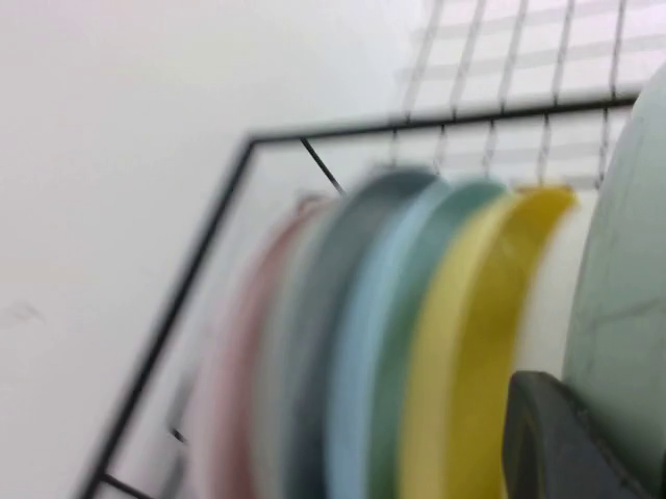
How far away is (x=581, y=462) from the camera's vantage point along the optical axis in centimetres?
8.2

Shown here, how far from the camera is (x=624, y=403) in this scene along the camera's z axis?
0.093 m

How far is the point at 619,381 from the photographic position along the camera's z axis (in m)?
0.093

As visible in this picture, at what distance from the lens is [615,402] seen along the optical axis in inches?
3.71

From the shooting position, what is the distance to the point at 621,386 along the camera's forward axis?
9.3cm

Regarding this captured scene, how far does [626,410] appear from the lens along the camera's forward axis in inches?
3.64

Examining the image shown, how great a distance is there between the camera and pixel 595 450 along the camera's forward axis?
8.5 centimetres

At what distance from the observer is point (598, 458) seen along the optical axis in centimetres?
8.3
